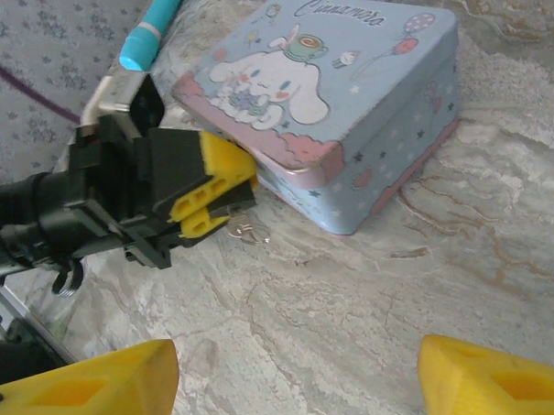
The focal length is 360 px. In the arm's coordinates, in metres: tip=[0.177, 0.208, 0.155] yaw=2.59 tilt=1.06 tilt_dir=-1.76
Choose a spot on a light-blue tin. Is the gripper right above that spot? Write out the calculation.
Light-blue tin: pixel (336, 92)
Where the gripper would land: (432, 386)
Offset right in the image ≈ -0.001 m
Offset up in the image ≈ 0.144 m
Image right, in the arm's axes = (cos(yaw), sin(yaw)) = (cos(2.59), sin(2.59)) = (-0.852, 0.524)
Image up, in the arm's axes = (-sin(yaw), cos(yaw)) = (-0.524, -0.852)
Move = offset right × image right + offset up × image up = -0.001 × (-0.852, 0.524) + 0.144 × (-0.524, -0.852) = (-0.075, -0.123) m
New position = tip + move = (0.177, 0.208) + (-0.075, -0.123) = (0.102, 0.085) m
Length of the move = √((-0.075)² + (-0.123)²) = 0.144 m
Lined up (within 0.02 m)? 0.144 ≥ 0.02, so no
